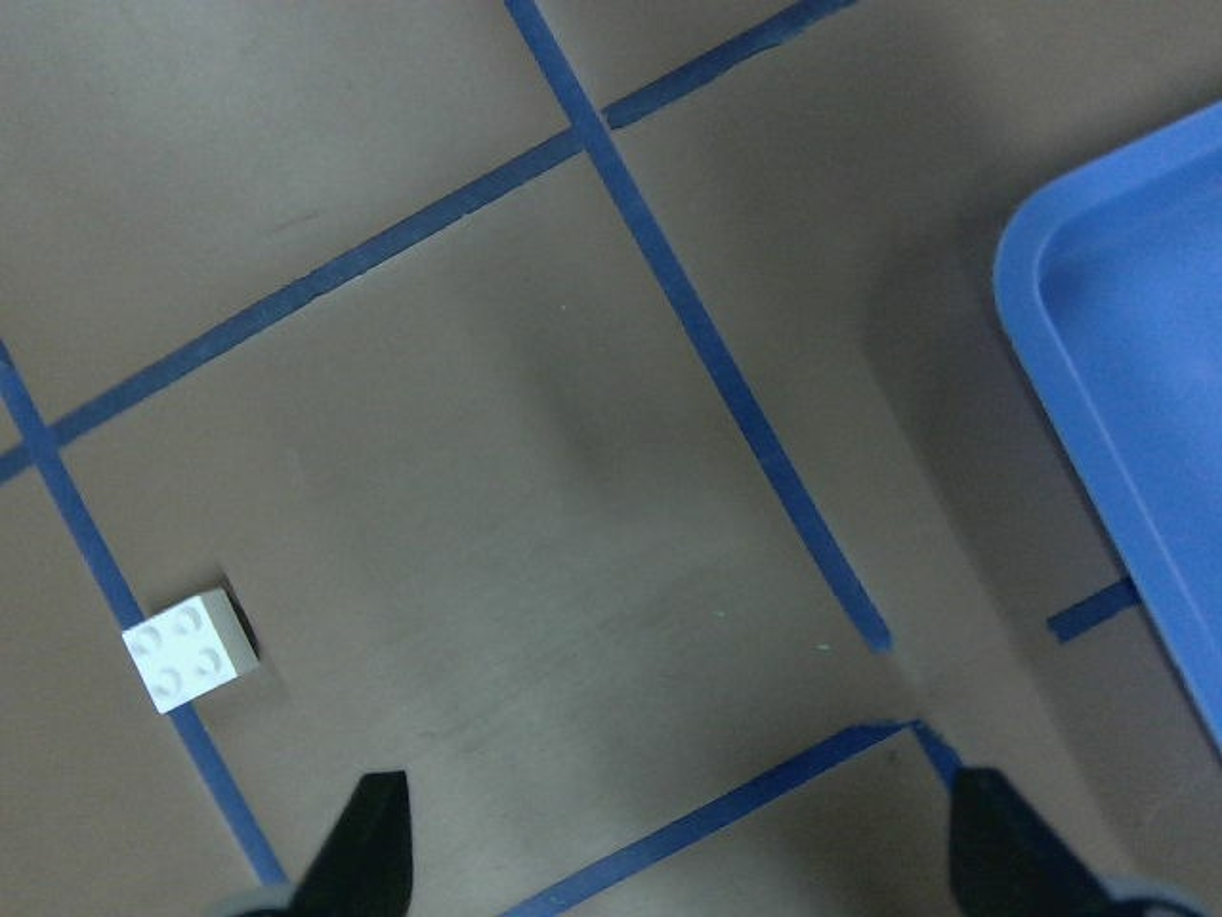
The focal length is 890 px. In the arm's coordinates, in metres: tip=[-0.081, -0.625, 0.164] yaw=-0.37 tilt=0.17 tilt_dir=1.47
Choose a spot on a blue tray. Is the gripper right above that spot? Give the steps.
Blue tray: at (1110, 258)
Spot straight below the gripper: (674, 639)
Gap right in the picture ≈ 0.158 m
Gap up in the picture ≈ 0.135 m
Picture right, in the arm's axes = (cos(yaw), sin(yaw)) = (cos(-0.37), sin(-0.37)) = (0.932, -0.362)
Picture up, in the arm's axes = (-sin(yaw), cos(yaw)) = (0.362, 0.932)
Move = gap right * picture right + gap up * picture up = 0.158 * (0.932, -0.362) + 0.135 * (0.362, 0.932) = (0.196, 0.069) m
New position = tip + move = (-0.081, -0.625) + (0.196, 0.069) = (0.115, -0.556) m
Distance to move = sqrt(0.196^2 + 0.069^2) = 0.208 m
Lined up (within 0.02 m)? 0.208 >= 0.02, so no
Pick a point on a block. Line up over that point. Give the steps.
Block: at (193, 648)
Spot straight below the gripper: (674, 639)
Gap right in the picture ≈ -0.175 m
Gap up in the picture ≈ 0.000 m
Picture right, in the arm's axes = (cos(yaw), sin(yaw)) = (cos(-0.37), sin(-0.37)) = (0.932, -0.362)
Picture up, in the arm's axes = (-sin(yaw), cos(yaw)) = (0.362, 0.932)
Move = gap right * picture right + gap up * picture up = -0.175 * (0.932, -0.362) + 0.000 * (0.362, 0.932) = (-0.163, 0.063) m
New position = tip + move = (-0.081, -0.625) + (-0.163, 0.063) = (-0.244, -0.562) m
Distance to move = sqrt((-0.163)^2 + 0.063^2) = 0.175 m
Lined up before moving (within 0.02 m)? 0.175 >= 0.02, so no
